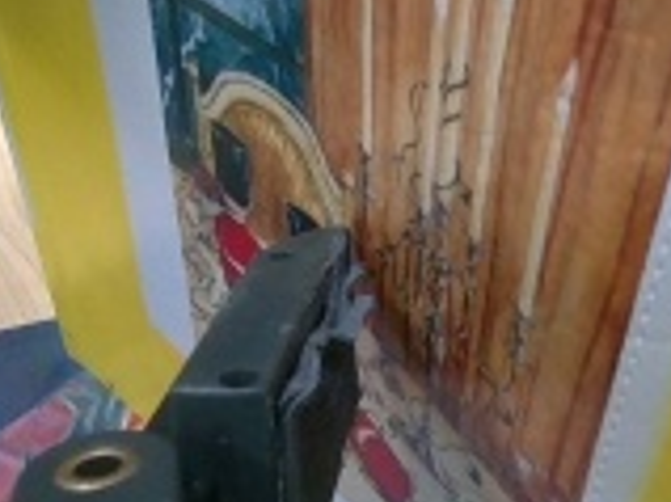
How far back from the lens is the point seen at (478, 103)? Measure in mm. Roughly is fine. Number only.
94
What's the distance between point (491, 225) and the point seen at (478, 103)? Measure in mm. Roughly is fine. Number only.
17
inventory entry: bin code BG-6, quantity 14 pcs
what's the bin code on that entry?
it's BG-6
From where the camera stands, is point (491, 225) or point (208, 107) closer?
point (491, 225)
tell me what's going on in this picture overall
a dark gripper part reaches in from the bottom, close to a colorful printed surface with brown streaks and thin dark squiggles. there are yellow and white strips on the left, and the whole shot is pretty blurry.
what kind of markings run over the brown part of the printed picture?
it has pale vertical streaks with thin, dark squiggly lines over them.
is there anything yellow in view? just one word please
yes
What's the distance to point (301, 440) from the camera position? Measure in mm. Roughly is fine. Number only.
75
